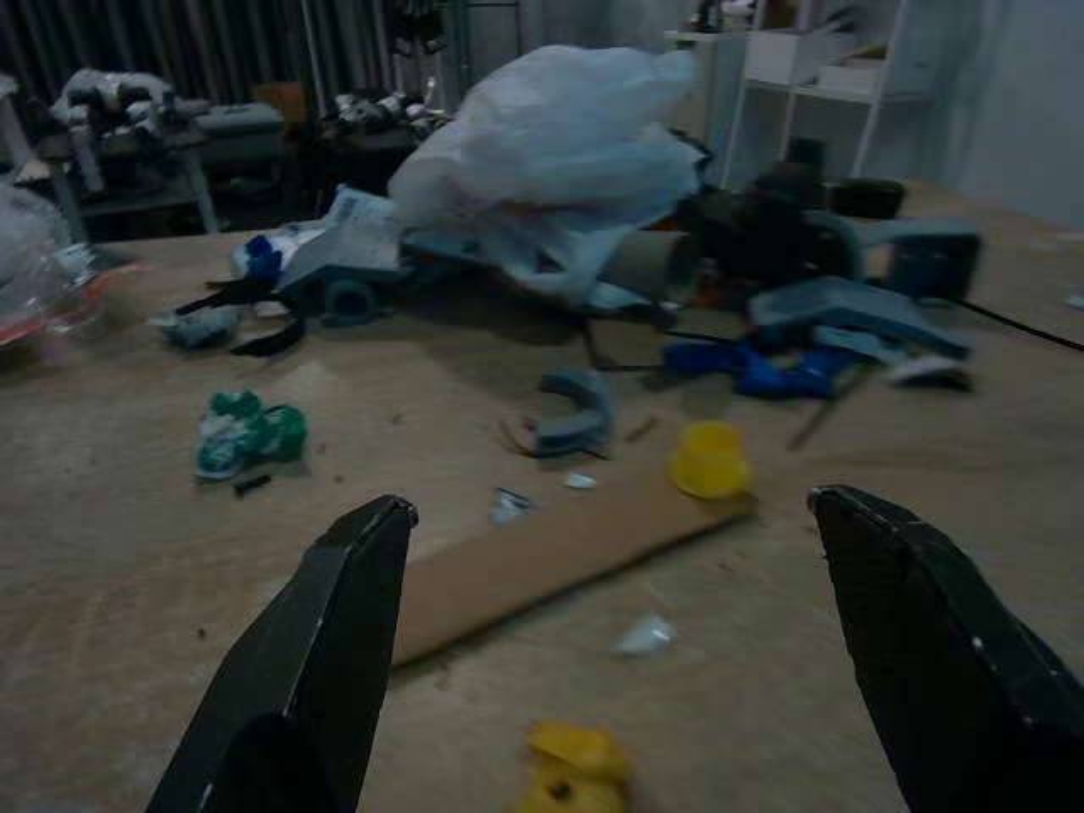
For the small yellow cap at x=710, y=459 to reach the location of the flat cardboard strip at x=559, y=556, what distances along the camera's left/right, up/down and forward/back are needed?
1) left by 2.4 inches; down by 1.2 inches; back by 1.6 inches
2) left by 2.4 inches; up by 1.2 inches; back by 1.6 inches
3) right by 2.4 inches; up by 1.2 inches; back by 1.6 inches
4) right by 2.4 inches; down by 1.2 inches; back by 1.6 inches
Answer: 1
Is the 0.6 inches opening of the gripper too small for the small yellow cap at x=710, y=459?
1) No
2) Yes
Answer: 2
